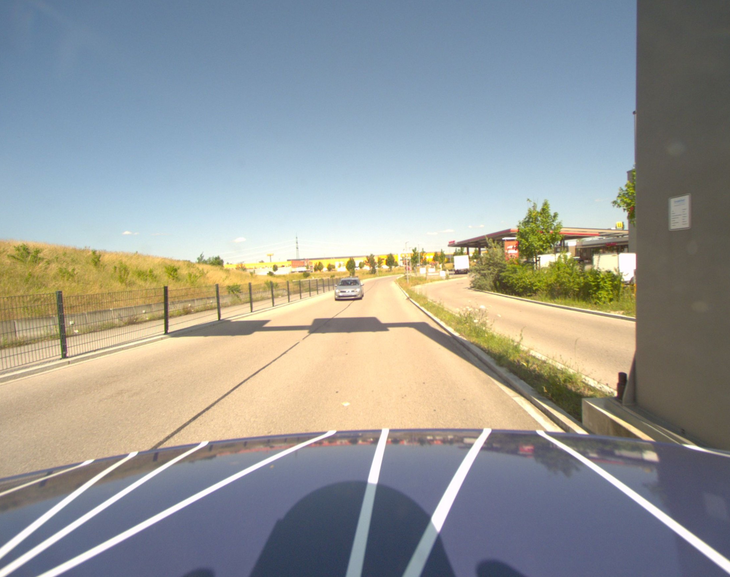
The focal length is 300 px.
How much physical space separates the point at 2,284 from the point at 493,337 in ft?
71.9

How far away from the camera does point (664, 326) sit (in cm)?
189

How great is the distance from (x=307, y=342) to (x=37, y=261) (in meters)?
20.8

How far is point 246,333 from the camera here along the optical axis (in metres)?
9.78

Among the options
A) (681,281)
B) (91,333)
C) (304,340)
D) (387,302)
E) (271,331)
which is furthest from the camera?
(387,302)

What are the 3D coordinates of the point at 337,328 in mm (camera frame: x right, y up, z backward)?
(-866, -1299, -9856)

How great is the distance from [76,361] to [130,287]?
53.0 feet

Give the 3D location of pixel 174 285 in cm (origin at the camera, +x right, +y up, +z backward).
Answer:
(-1470, 28, -2447)

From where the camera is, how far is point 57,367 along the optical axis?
250 inches

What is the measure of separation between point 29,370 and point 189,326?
528 centimetres

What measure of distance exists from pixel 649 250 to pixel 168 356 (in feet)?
28.0

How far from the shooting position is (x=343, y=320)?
11.6 metres

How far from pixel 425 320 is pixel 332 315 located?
4.27 meters

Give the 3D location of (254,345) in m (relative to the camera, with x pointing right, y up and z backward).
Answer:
(-2.79, -1.44, -7.96)

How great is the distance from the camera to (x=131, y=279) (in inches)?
882

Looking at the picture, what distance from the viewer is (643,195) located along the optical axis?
6.33 feet

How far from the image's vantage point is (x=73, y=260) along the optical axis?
23.2 metres

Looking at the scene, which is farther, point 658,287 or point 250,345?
point 250,345

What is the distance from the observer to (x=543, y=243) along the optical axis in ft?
50.3

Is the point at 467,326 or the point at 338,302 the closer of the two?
the point at 467,326

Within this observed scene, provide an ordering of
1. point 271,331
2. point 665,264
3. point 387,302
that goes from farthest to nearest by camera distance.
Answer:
point 387,302, point 271,331, point 665,264

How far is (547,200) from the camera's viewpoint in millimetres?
15994

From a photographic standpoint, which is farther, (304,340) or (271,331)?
(271,331)
